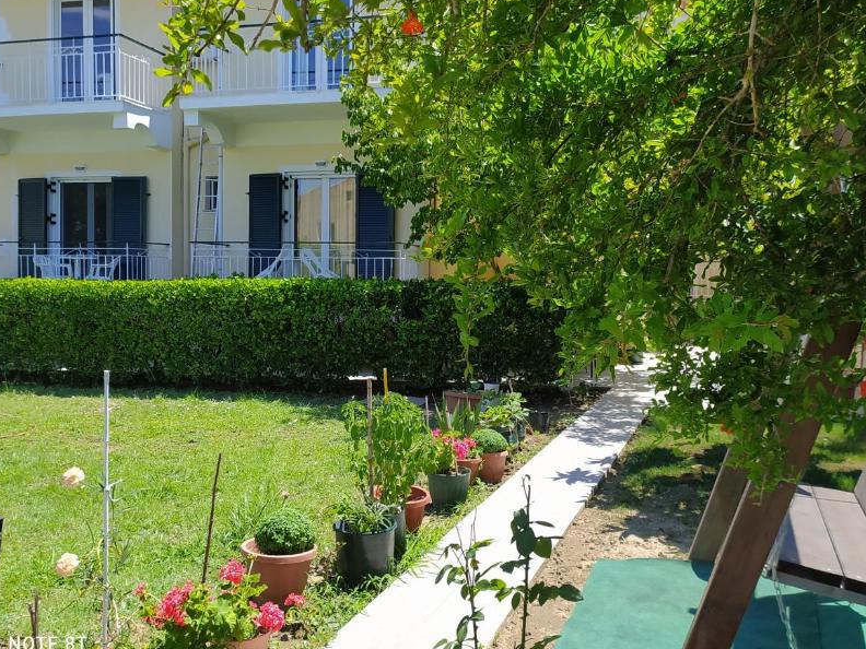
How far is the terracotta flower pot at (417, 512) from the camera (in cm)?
580.5
